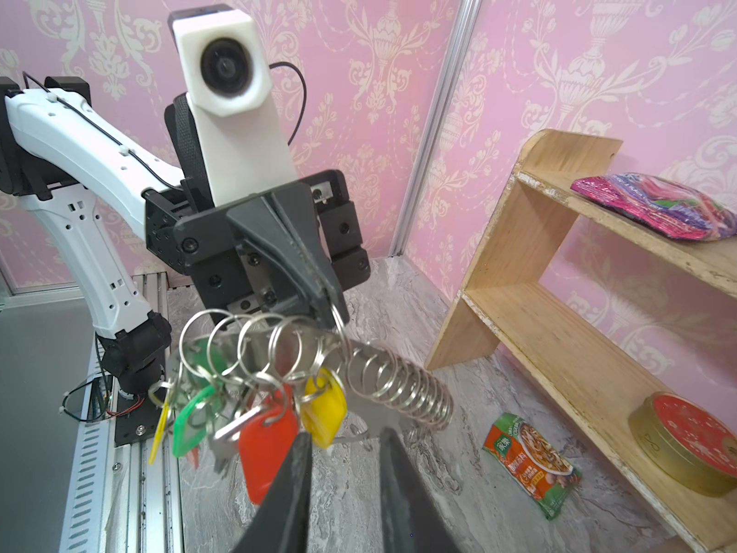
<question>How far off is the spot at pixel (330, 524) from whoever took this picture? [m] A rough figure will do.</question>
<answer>0.45 m</answer>
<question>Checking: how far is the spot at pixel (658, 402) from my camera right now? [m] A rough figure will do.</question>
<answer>0.42 m</answer>
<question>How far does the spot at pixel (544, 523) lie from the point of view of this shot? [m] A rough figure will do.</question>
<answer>0.52 m</answer>
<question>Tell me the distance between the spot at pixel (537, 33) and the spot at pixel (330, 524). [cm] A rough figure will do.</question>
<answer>93 cm</answer>
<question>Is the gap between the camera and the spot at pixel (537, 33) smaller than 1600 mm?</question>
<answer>yep</answer>
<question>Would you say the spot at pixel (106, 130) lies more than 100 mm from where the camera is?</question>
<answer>yep</answer>
